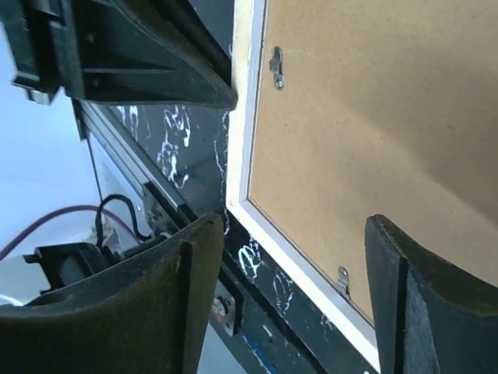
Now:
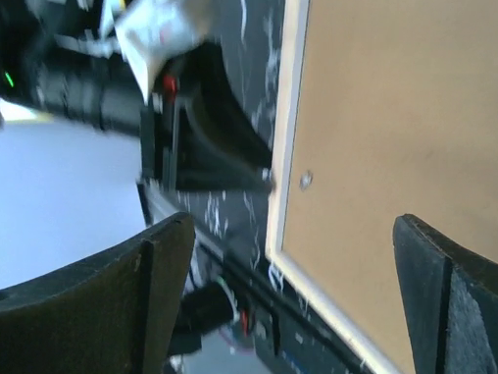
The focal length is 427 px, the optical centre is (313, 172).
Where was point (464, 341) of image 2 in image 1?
on the gripper
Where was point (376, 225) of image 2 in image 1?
hidden
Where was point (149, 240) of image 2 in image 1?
on the gripper
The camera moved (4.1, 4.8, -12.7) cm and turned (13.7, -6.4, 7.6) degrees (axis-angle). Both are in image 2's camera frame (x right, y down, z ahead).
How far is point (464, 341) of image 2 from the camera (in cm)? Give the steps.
Match in image 1: it moves with the camera, so can't triangulate
Depth by eye ≈ 8.3 cm
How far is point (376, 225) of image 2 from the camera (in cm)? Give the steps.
Match in image 1: hidden, so can't triangulate
Depth by eye ≈ 29.3 cm
